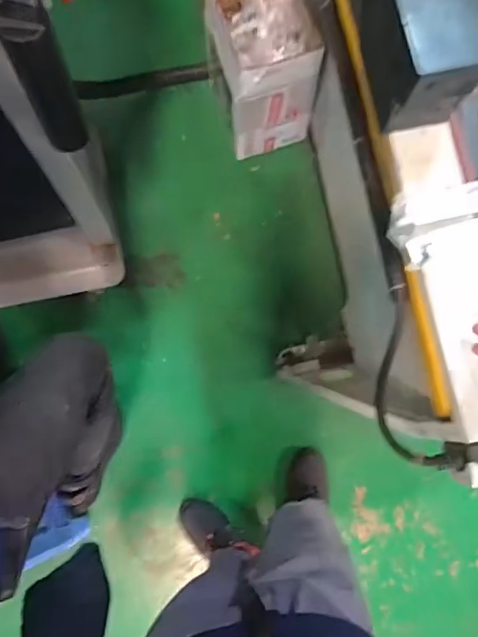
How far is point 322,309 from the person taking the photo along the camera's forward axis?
4.846ft

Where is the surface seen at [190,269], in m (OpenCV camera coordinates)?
(-0.143, -0.141, 1.496)

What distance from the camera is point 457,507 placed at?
4.412ft

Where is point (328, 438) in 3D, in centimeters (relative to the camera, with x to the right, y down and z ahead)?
(24.0, 32.4, 135.4)

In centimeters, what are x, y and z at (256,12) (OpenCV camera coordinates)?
(3.9, -71.6, 124.7)

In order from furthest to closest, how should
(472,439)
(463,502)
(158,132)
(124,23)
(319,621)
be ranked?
(124,23)
(158,132)
(463,502)
(472,439)
(319,621)

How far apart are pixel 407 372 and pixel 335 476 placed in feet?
1.340

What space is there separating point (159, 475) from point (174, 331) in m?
0.402

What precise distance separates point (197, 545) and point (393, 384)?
61.3 cm

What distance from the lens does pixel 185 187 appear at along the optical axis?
1.501m

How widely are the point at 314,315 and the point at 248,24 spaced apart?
2.462 ft

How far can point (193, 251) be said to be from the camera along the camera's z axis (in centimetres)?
150.0

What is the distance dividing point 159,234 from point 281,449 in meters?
0.705

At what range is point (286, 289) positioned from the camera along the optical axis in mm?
1501

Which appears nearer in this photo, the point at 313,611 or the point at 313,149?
the point at 313,611

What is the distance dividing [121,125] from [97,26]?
1.378 feet

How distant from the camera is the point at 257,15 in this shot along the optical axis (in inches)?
49.15

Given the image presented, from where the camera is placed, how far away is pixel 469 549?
4.346 feet

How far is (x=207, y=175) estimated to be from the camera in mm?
1504

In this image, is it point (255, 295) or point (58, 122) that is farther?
point (255, 295)

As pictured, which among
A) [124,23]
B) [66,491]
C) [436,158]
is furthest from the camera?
[124,23]

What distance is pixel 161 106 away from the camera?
60.19 inches

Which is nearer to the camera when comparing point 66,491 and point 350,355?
point 66,491
